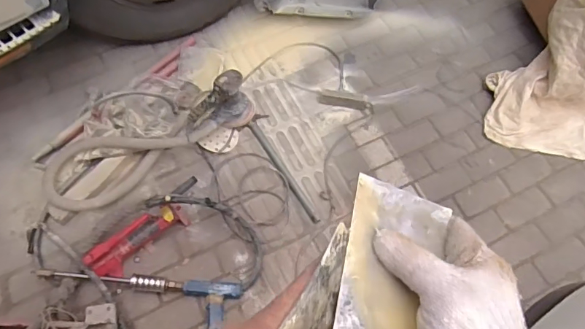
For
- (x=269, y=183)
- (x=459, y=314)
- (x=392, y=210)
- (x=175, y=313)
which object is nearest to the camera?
(x=459, y=314)

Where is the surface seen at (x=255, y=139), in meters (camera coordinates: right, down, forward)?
(-0.129, -0.088, 1.628)

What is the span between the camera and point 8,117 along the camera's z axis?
1.68 meters

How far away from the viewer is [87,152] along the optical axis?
1562mm

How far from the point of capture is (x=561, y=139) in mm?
1633

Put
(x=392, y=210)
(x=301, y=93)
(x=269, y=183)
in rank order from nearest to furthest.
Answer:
(x=392, y=210) < (x=269, y=183) < (x=301, y=93)

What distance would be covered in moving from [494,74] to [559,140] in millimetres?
333

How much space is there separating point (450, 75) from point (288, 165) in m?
0.73

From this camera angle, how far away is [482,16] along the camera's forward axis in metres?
1.86

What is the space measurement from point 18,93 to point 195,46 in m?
0.68

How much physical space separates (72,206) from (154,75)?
53.0cm

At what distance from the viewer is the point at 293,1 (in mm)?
1836

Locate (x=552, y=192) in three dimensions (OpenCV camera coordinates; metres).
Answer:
(0.891, 0.097, 1.559)

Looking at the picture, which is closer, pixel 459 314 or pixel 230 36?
pixel 459 314

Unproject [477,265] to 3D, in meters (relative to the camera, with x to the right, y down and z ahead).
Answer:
(0.125, 0.069, 0.310)

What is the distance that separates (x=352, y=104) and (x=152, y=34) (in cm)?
79.4

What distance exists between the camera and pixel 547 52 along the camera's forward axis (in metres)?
1.63

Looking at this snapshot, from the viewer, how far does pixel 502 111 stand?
65.14 inches

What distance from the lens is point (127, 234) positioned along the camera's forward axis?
4.530 ft

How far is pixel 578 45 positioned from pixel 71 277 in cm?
176.2

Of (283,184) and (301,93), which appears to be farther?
(301,93)

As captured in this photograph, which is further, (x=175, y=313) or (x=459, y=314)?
(x=175, y=313)

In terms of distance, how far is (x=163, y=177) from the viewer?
1.54 m
